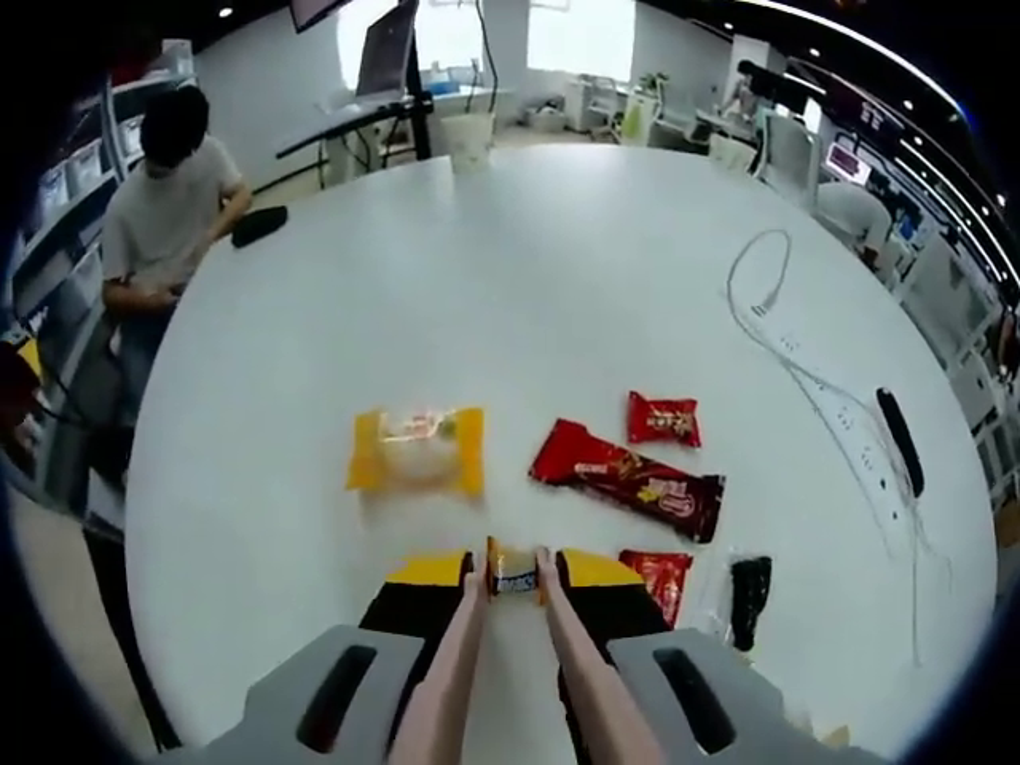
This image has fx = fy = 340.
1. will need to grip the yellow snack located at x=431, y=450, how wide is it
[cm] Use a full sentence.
The yellow snack located at x=431, y=450 is approximately 3.7 cm in width.
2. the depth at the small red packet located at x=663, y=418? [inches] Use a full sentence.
Looking through the camera, the small red packet located at x=663, y=418 is about 6.7 in away.
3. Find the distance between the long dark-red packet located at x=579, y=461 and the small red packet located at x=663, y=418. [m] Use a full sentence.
From the long dark-red packet located at x=579, y=461 to the small red packet located at x=663, y=418 it is 0.055 m.
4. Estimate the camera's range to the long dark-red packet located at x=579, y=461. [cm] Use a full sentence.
From where the picture was taken, the long dark-red packet located at x=579, y=461 is about 15.6 cm away.
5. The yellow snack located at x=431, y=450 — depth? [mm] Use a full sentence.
The distance between the lens and the yellow snack located at x=431, y=450 is 154 mm.
